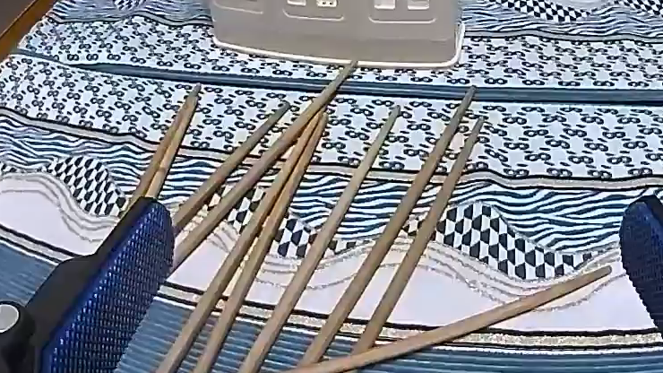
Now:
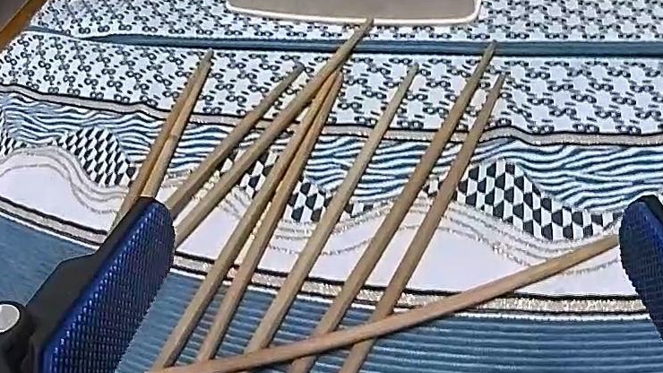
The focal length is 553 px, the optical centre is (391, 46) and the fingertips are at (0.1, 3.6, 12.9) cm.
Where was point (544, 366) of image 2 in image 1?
out of view
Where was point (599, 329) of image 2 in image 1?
[570, 363]
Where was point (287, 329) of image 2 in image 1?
[274, 359]
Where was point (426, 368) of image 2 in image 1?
out of view
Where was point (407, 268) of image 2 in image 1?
[388, 303]
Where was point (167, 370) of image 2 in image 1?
out of view
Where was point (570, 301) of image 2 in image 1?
[541, 337]
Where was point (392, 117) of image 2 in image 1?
[375, 158]
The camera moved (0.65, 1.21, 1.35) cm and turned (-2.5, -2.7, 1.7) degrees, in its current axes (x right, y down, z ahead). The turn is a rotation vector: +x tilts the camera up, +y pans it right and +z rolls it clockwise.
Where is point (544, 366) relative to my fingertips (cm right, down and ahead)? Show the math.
Same point in image 1: out of view, so can't triangulate
Depth by eye ≈ 19.7 cm
Right of the camera ≈ 6.4 cm
Down from the camera ≈ 13.4 cm
From the fingertips = (right, down, depth) - fingertips = (6.4, 13.4, 19.7) - (0.1, 3.6, 12.9) = (6.3, 9.8, 6.8) cm
Between the fingers? no
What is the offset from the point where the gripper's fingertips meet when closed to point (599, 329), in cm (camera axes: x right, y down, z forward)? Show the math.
Same point in image 1: (570, 363)
Lens distortion: too large to triangulate
Depth by eye ≈ 20.5 cm
Right of the camera ≈ 9.0 cm
Down from the camera ≈ 12.3 cm
From the fingertips = (right, down, depth) - fingertips = (9.0, 12.3, 20.5) - (0.1, 3.6, 12.9) = (8.9, 8.7, 7.6) cm
Between the fingers? no
